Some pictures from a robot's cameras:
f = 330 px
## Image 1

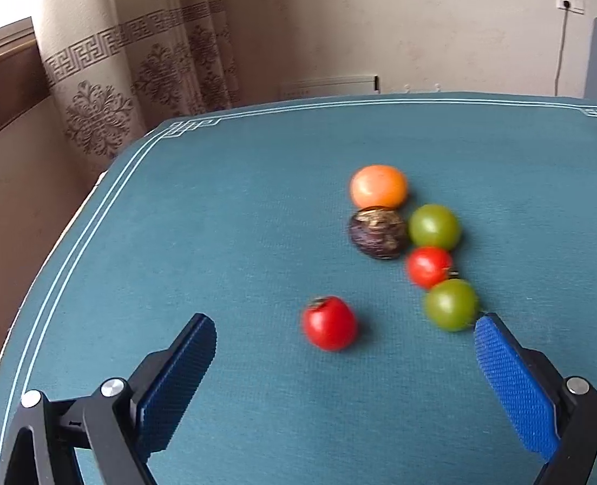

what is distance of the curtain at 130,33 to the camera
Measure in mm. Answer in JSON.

{"result_mm": 512}

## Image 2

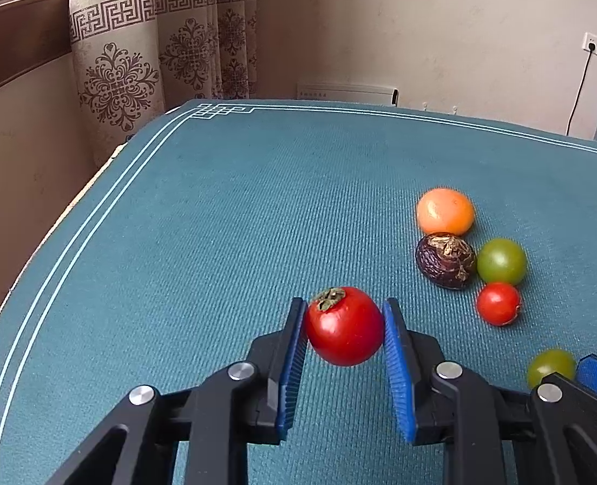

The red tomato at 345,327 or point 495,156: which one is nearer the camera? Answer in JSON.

{"result": "red tomato at 345,327"}

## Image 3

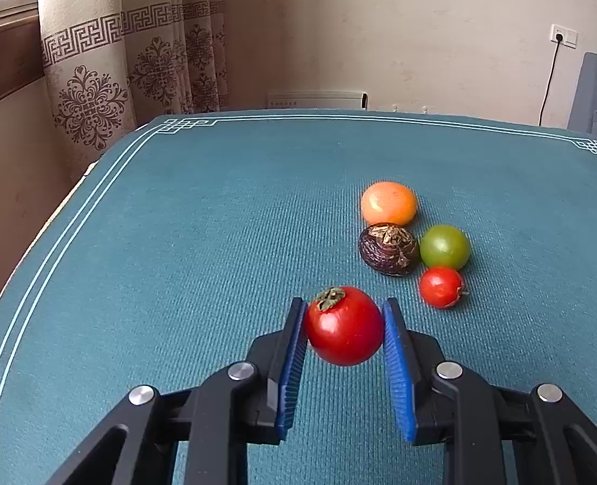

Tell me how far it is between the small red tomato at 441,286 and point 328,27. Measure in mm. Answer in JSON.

{"result_mm": 1271}

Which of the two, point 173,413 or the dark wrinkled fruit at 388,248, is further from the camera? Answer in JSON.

{"result": "dark wrinkled fruit at 388,248"}

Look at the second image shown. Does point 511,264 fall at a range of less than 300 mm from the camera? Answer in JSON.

{"result": true}

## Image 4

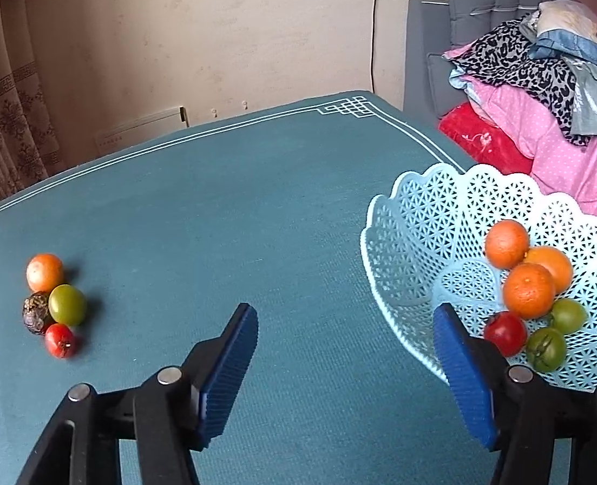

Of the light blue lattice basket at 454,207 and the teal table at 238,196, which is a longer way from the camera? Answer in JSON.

{"result": "teal table"}

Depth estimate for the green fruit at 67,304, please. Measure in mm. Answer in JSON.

{"result_mm": 212}

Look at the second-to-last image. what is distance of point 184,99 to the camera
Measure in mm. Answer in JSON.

{"result_mm": 808}

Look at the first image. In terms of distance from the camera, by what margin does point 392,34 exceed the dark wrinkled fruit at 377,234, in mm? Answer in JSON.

{"result_mm": 898}

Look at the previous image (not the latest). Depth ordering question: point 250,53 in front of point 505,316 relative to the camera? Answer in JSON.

{"result": false}

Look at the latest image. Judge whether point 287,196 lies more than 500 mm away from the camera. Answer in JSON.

{"result": false}

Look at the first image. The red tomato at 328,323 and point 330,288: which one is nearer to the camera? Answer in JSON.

{"result": "red tomato at 328,323"}

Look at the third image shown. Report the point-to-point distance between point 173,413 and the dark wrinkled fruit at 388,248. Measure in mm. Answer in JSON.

{"result_mm": 169}

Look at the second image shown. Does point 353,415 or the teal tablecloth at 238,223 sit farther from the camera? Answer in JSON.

{"result": "teal tablecloth at 238,223"}

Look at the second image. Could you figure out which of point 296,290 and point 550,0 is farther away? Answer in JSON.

{"result": "point 550,0"}

